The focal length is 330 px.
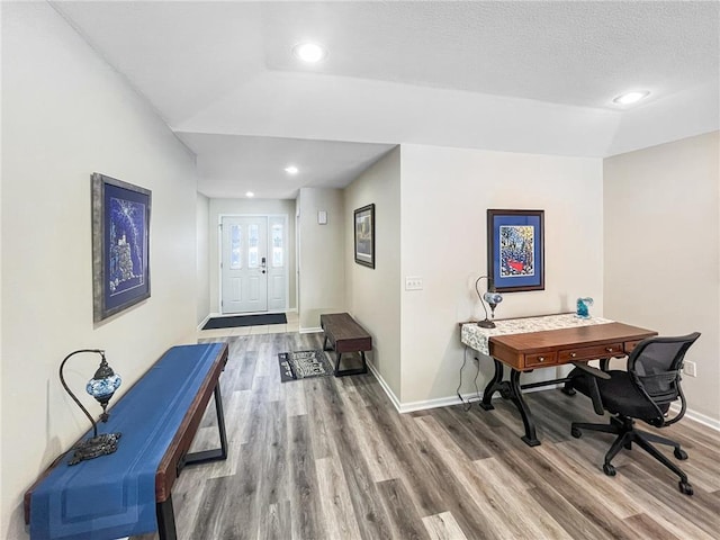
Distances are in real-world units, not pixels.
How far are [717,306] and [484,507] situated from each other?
248 centimetres

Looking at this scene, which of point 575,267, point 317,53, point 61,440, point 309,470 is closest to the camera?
point 61,440

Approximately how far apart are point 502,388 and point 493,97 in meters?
2.39

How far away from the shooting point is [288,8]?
4.74ft

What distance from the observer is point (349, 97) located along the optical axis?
222cm

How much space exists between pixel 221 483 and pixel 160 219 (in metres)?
1.76

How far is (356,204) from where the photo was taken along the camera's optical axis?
4535mm

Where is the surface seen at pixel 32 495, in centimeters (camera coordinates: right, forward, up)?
(-103, 103, -71)

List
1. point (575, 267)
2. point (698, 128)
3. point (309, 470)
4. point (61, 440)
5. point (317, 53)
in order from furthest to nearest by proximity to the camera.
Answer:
1. point (575, 267)
2. point (698, 128)
3. point (309, 470)
4. point (317, 53)
5. point (61, 440)

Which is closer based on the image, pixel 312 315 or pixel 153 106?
pixel 153 106

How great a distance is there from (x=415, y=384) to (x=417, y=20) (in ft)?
8.67

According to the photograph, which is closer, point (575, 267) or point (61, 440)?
point (61, 440)

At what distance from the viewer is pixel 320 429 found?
266 cm

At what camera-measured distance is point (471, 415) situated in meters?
2.87

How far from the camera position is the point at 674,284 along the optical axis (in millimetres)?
2848

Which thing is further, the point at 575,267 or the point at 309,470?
the point at 575,267

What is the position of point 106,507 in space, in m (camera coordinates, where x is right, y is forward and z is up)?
(-0.82, 1.06, -0.77)

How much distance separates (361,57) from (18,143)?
1.57 m

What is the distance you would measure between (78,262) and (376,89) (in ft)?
6.29

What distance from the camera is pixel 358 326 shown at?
4180 mm

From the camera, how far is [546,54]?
184cm

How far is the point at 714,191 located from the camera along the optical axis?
257 centimetres

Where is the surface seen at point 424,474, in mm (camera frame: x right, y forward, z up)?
(421, 2133, -1327)
